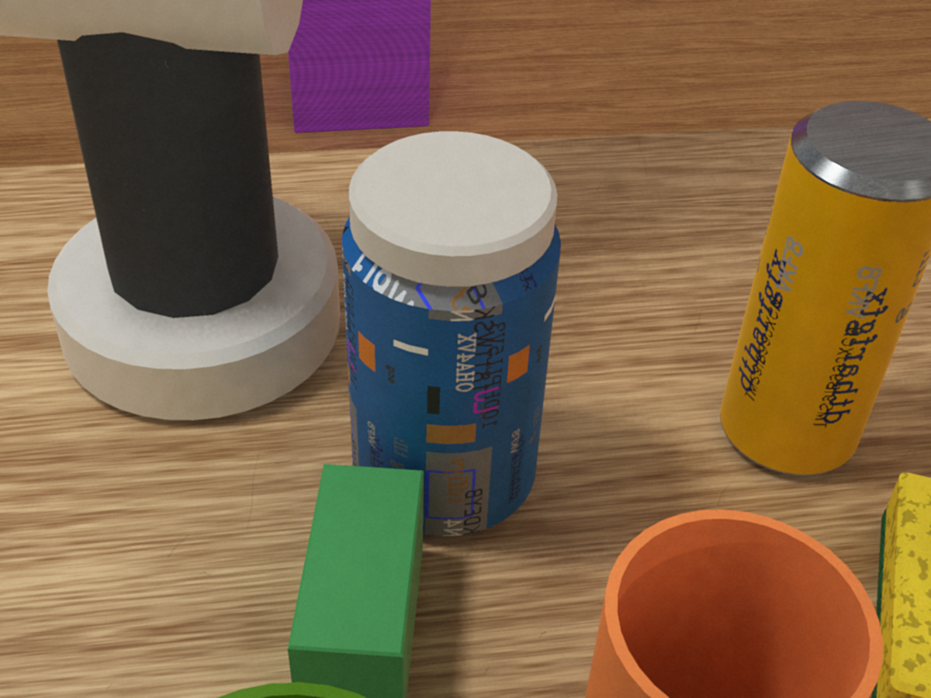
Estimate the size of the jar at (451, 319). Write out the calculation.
True size ≈ 13.8 cm
Edge pixels: (451, 131), (451, 535)
Size in pixels = 535 − 131 = 404 px
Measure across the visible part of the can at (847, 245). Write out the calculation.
True size ≈ 13.8 cm
Edge pixels: (788, 474), (884, 103)
Size in pixels = √((884 − 788)² + (474 − 103)²) = 383 px
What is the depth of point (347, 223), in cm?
37.1
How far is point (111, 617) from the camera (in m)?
0.395
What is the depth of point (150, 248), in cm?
42.9
